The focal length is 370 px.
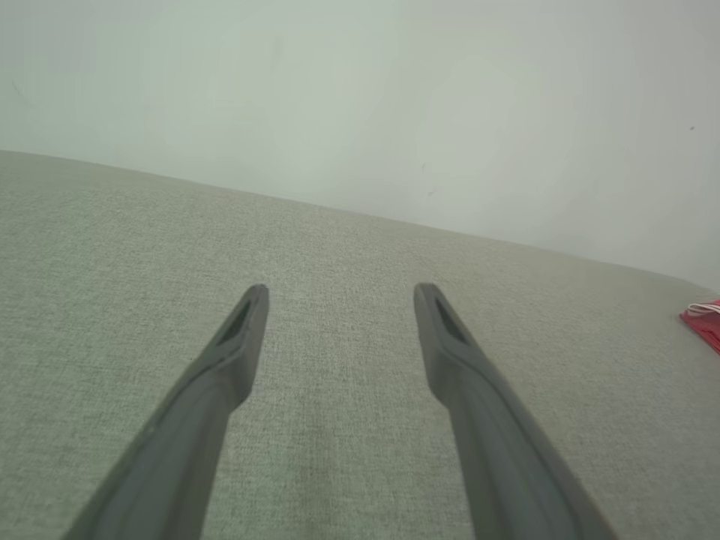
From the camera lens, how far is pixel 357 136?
1.697 feet

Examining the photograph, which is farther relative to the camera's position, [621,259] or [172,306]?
[621,259]

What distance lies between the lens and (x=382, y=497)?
5.82 inches

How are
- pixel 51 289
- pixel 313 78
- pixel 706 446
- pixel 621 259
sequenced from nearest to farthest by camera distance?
pixel 51 289, pixel 706 446, pixel 313 78, pixel 621 259

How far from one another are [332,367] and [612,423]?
6.90 inches

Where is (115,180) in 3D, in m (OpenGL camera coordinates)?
(-0.225, 0.083, -0.319)

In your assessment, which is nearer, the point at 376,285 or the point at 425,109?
the point at 376,285

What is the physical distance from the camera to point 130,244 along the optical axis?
0.235 metres

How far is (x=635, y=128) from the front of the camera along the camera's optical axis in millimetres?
577

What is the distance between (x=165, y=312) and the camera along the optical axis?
192 mm

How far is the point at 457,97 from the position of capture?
20.14 inches

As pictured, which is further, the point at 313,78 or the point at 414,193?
the point at 414,193

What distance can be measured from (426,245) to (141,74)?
16.02 inches

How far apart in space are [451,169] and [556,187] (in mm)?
189

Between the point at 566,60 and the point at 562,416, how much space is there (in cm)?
50.0

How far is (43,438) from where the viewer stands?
126 mm

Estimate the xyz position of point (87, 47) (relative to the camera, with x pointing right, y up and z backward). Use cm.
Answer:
(-32.5, 26.7, -40.9)

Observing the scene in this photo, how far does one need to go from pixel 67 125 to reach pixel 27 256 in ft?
1.168

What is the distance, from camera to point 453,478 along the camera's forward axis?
16.3cm

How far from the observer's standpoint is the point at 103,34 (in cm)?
40.6

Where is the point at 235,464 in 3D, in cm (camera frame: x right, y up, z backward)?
(-5.1, -8.0, -14.1)

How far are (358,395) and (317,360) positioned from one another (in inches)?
1.14

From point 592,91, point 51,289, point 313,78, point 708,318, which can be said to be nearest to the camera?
point 51,289
